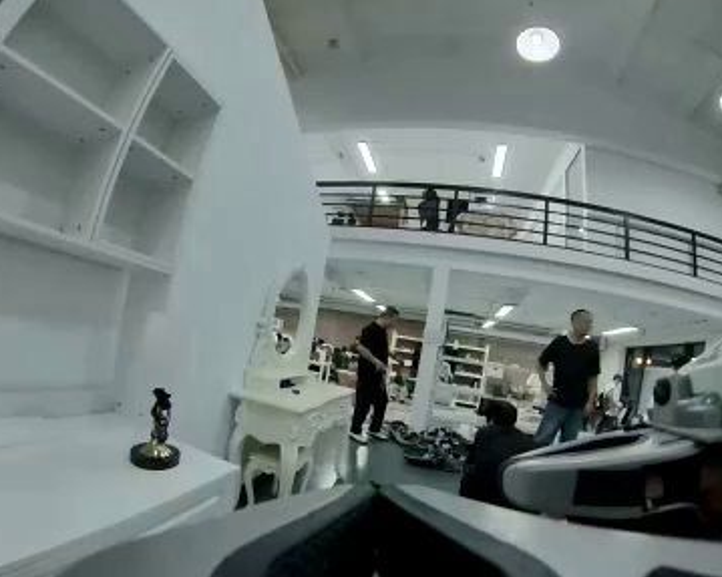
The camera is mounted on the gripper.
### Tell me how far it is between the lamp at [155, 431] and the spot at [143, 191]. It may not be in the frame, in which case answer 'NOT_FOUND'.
about 0.85 m

